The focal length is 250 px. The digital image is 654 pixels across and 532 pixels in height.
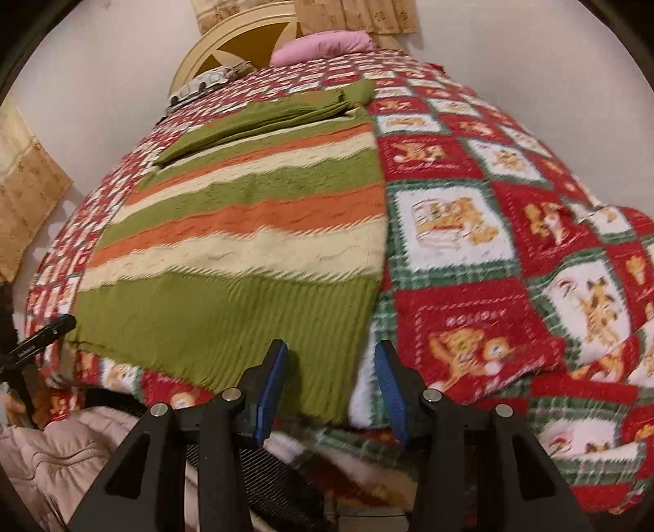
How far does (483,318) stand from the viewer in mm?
118

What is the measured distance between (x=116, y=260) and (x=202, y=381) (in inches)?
8.93

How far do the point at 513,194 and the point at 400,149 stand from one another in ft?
0.373

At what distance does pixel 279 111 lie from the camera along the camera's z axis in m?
0.342

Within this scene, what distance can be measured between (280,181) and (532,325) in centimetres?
21.9

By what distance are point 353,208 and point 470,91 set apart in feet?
1.904

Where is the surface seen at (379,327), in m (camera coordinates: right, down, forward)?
(0.027, 0.024, 0.130)

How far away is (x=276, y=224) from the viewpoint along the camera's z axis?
6.98 inches

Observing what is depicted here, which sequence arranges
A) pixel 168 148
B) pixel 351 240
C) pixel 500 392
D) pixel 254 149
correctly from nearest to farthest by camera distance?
pixel 500 392
pixel 351 240
pixel 254 149
pixel 168 148

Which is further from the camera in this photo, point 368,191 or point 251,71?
point 251,71

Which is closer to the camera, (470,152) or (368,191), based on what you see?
(368,191)

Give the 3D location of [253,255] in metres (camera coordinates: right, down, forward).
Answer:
(-0.052, -0.018, 0.166)

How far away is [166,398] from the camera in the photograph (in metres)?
0.138

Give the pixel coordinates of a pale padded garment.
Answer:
[61,450]

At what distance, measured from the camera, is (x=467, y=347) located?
114 millimetres

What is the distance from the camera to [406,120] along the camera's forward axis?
25.9 centimetres

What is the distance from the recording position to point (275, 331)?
13.3cm

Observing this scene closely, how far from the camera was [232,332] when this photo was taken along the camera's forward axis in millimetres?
140
